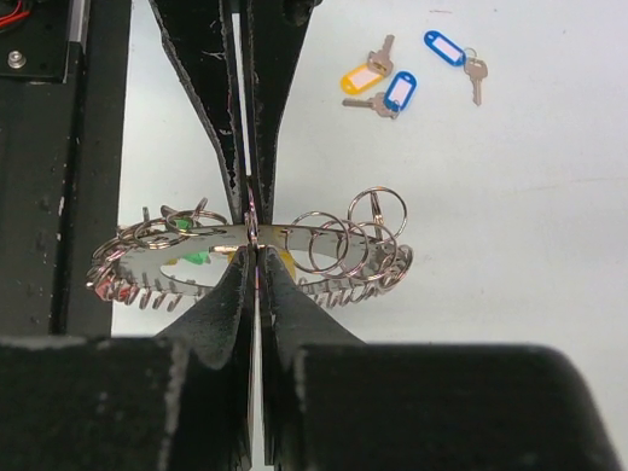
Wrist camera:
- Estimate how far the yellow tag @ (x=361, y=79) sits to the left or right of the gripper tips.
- Around 96 millimeters right.
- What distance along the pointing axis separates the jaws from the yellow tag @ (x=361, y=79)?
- Still 293 millimeters.
